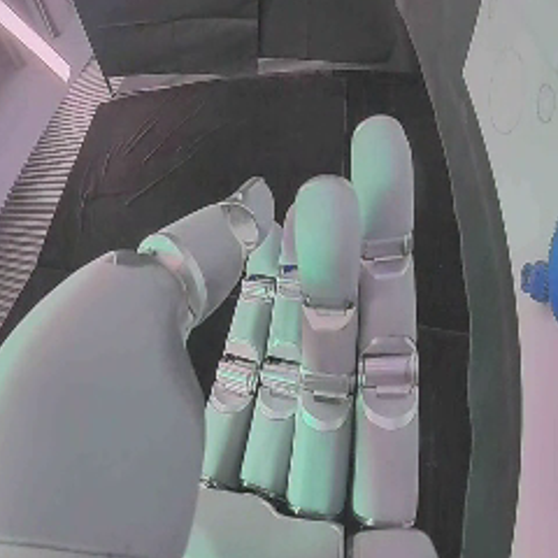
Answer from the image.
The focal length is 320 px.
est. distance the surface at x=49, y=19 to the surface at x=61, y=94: 91.8 centimetres.
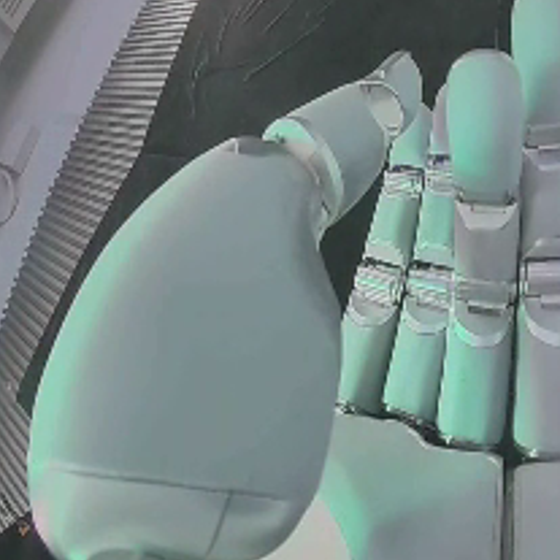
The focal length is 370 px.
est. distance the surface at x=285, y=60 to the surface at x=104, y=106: 78.3 centimetres.
